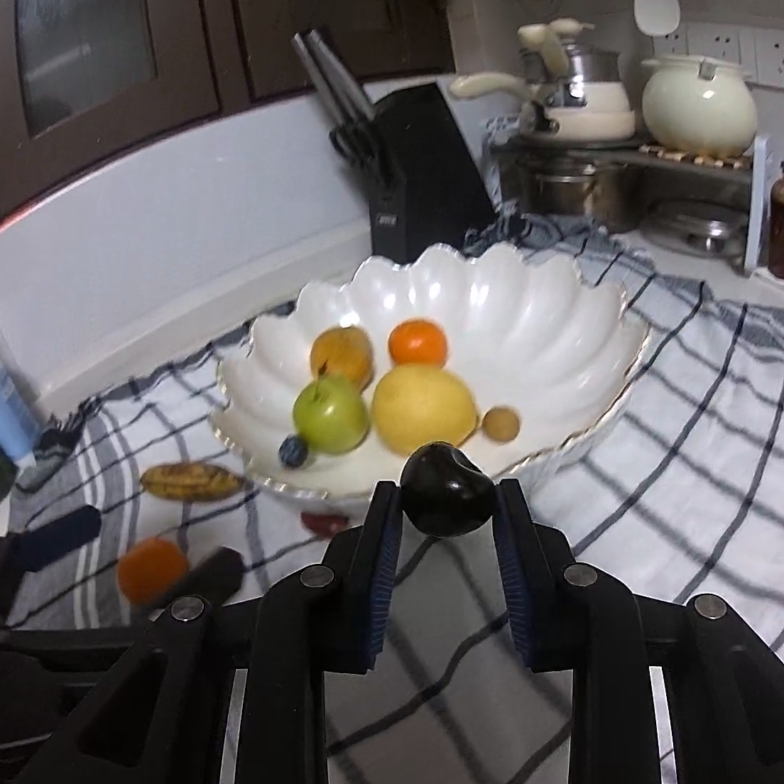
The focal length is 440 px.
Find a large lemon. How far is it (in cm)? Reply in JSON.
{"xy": [422, 403], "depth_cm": 24.4}
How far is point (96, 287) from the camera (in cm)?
38.4
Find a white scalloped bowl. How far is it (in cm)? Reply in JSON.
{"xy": [547, 346], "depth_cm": 33.6}
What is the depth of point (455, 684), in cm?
16.1
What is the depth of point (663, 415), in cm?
27.8
